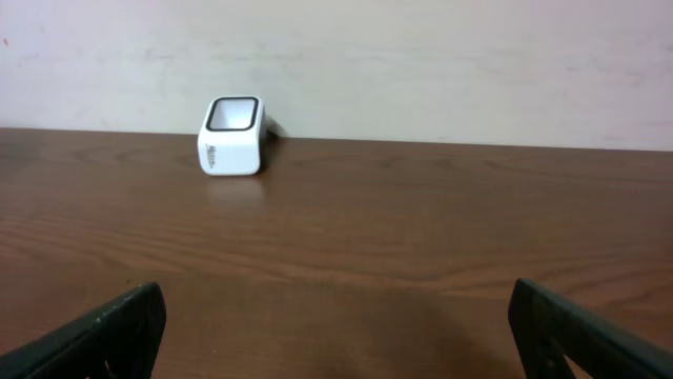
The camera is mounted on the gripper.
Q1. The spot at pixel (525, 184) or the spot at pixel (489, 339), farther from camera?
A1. the spot at pixel (525, 184)

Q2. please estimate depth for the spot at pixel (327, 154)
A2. 56.4 centimetres

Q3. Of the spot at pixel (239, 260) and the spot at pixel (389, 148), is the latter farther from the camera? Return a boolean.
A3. true

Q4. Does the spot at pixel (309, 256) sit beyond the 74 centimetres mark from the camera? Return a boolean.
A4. false

